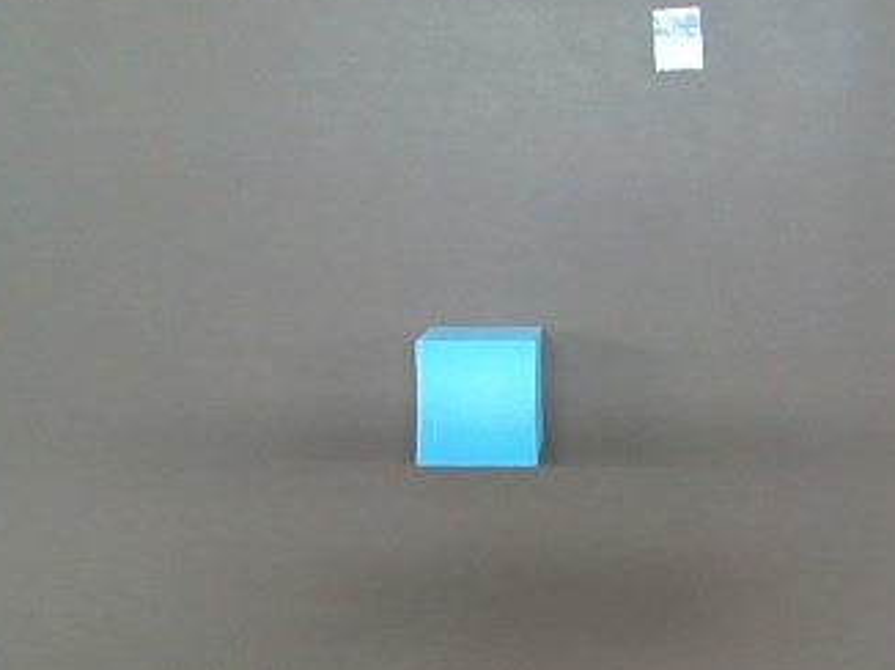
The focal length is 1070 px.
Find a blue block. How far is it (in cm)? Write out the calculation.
Position in the image: (484, 402)
Opposite edges: (479, 328), (479, 468)
Span in the image = 468 − 328 = 140 px
Physical span ≈ 6.7 cm
Depth = focal length × physical span ÷ span in the image = 1070 × 6.7 ÷ 140 = 51.2 cm
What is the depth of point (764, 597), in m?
0.586
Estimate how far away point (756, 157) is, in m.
0.541
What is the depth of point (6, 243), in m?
0.545
